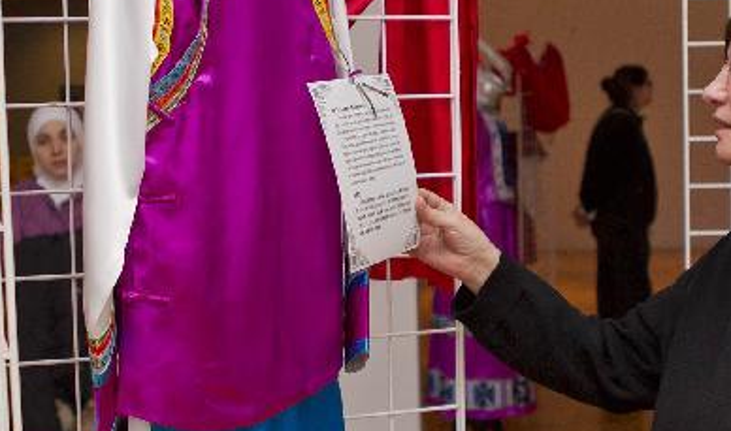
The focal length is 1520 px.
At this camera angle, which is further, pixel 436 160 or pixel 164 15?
pixel 436 160

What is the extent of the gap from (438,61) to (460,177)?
0.22m

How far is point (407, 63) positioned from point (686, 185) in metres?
1.13

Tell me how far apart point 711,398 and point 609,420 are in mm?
5758

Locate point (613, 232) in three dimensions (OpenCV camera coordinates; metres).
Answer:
(1.25, 0.09, 7.74)

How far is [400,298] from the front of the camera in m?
5.84

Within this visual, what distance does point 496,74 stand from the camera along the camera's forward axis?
6.71 m

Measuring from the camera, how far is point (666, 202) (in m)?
15.3

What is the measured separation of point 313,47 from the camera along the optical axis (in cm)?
203

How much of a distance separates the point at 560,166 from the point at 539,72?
6.70 metres

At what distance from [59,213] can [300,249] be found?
2.39 meters

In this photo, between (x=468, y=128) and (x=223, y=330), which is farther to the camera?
(x=468, y=128)

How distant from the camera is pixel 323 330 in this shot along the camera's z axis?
206cm

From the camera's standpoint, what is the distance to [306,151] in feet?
6.59

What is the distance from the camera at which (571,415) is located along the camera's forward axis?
7692mm

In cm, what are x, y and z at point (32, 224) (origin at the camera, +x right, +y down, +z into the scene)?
(-94, 3, 427)

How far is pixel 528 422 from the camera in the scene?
24.5ft

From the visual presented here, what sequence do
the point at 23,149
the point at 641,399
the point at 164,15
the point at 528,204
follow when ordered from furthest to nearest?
the point at 23,149, the point at 528,204, the point at 641,399, the point at 164,15

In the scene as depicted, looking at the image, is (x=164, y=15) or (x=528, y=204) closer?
(x=164, y=15)

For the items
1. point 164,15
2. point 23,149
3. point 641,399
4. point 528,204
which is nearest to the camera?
point 164,15

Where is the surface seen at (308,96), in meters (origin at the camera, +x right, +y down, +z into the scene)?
(-0.08, -0.16, 2.01)

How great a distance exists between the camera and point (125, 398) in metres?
1.85

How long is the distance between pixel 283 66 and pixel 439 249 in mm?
431
